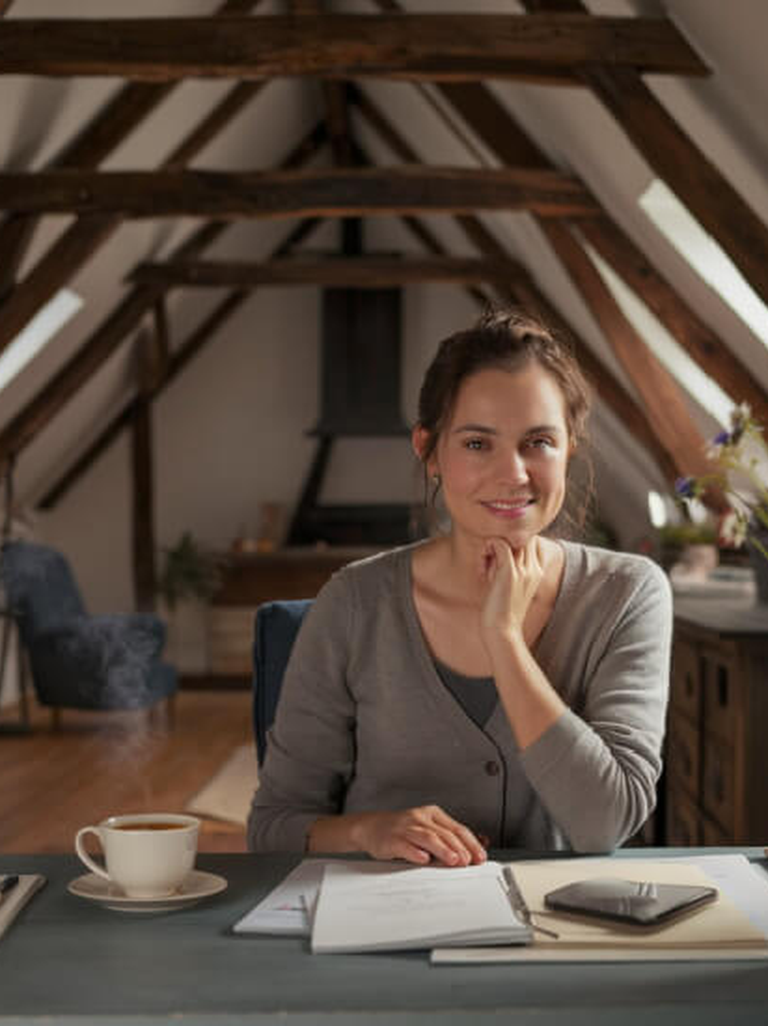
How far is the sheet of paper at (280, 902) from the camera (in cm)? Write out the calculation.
Opposite edges: (244, 935), (324, 860)
Actual size ≈ 9.2 cm
Apparent size = √((324 − 244)² + (935 − 860)²) = 110 px
Focal length ≈ 1300 px
Depth = focal length × actual size ÷ apparent size = 1300 × 9.2 ÷ 110 = 108.7 cm
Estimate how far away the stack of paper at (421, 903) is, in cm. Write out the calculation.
Opposite edges: (309, 933), (528, 922)
Actual size ≈ 18.0 cm
Apparent size = √((528 − 309)² + (933 − 922)²) = 219 px
Depth = focal length × actual size ÷ apparent size = 1300 × 18.0 ÷ 219 = 106.8 cm
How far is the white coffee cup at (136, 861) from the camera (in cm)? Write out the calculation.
Opposite edges: (74, 849), (197, 849)
Actual size ≈ 10.7 cm
Apparent size = 197 − 74 = 123 px
Depth = focal length × actual size ÷ apparent size = 1300 × 10.7 ÷ 123 = 113.1 cm
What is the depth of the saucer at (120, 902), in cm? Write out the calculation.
Opposite edges: (67, 890), (228, 884)
Actual size ≈ 14.1 cm
Apparent size = √((228 − 67)² + (890 − 884)²) = 161 px
Depth = focal length × actual size ÷ apparent size = 1300 × 14.1 ÷ 161 = 113.9 cm
